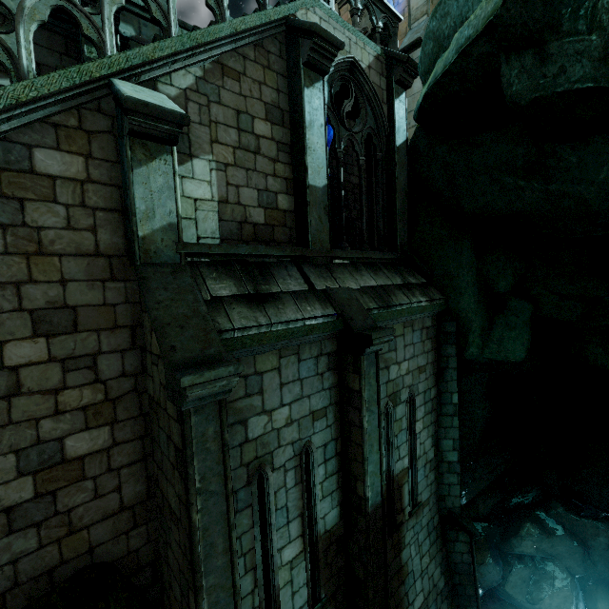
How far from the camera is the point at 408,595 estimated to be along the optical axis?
24.4 feet

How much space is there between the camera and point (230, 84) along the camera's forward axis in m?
5.37

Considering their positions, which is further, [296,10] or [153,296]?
[296,10]

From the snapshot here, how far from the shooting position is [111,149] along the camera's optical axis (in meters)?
4.23

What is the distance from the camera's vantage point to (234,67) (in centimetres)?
541

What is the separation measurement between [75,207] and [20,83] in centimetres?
138

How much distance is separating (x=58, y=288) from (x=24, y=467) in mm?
2203

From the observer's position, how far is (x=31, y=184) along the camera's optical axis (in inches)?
146

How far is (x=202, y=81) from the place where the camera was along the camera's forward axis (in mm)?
5051

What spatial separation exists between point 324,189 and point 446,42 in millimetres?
3489

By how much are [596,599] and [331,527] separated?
15.1m

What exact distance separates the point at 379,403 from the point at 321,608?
12.9 feet

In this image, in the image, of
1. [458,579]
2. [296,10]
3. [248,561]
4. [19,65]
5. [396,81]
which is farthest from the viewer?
[458,579]

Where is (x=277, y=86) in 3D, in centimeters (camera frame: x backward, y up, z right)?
(-601, 431, -54)

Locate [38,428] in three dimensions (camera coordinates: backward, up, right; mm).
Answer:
(-3775, -1540, -3298)

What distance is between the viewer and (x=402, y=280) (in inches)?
301

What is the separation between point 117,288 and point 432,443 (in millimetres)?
8411

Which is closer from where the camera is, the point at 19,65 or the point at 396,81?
the point at 19,65

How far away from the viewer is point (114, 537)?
433 cm

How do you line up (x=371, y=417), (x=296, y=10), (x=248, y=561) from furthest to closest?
(x=296, y=10) > (x=371, y=417) > (x=248, y=561)

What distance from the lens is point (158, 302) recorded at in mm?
3826

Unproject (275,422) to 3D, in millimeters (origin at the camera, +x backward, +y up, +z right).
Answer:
(-4887, -1886, -466)

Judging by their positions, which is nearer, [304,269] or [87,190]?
[87,190]
